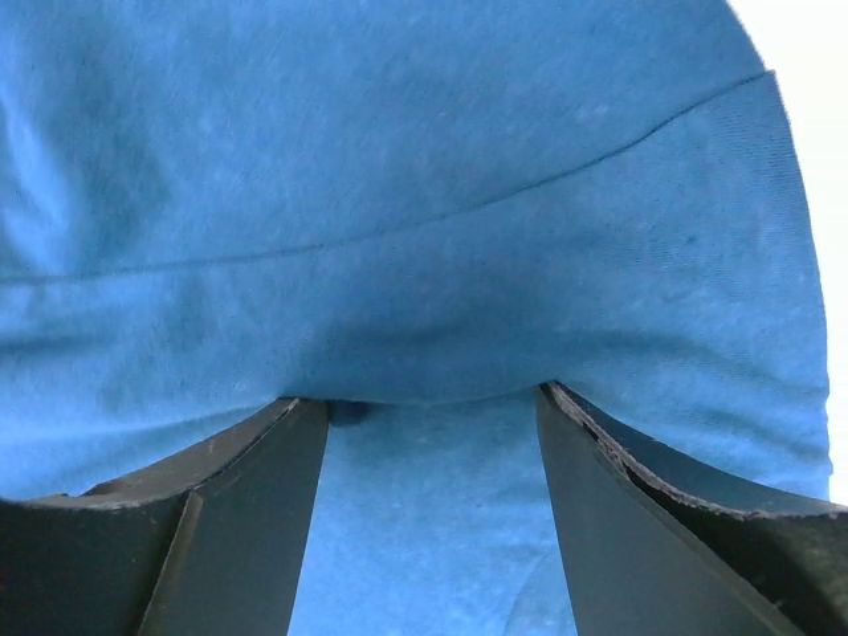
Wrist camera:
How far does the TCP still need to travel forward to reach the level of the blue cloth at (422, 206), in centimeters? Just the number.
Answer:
1.7
